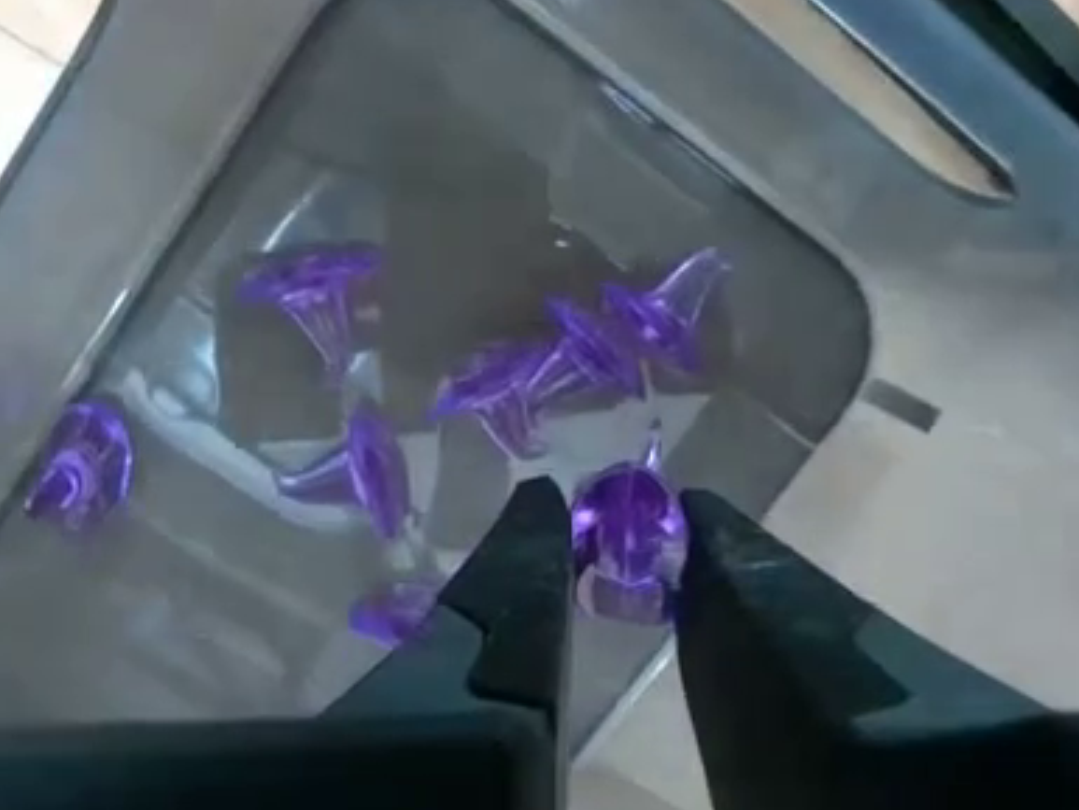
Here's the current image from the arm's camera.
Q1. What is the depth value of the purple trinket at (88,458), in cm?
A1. About 16.3 centimetres.

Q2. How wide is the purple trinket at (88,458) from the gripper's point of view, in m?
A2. Probably around 0.016 metres.

